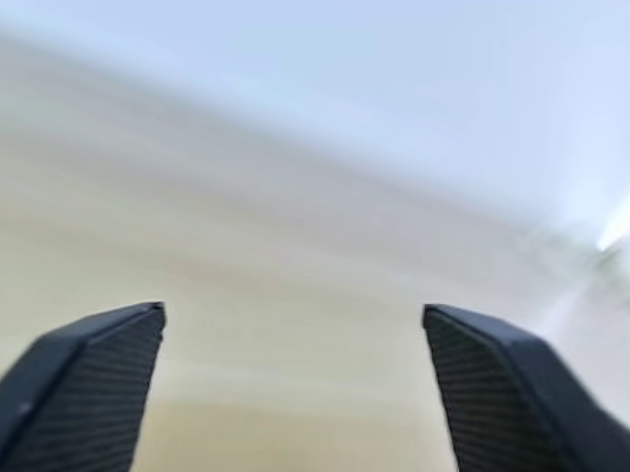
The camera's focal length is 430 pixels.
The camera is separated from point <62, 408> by 5.9 centimetres.
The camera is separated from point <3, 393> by 5.6 centimetres.
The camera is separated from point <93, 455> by 6.7 centimetres.
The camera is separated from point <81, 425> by 6.4 centimetres.
